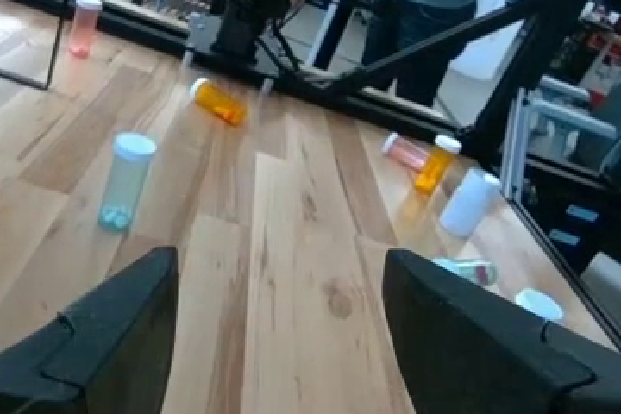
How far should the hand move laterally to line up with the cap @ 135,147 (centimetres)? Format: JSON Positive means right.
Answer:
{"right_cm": -8}
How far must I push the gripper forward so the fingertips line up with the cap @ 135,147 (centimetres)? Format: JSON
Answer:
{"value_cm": 24}
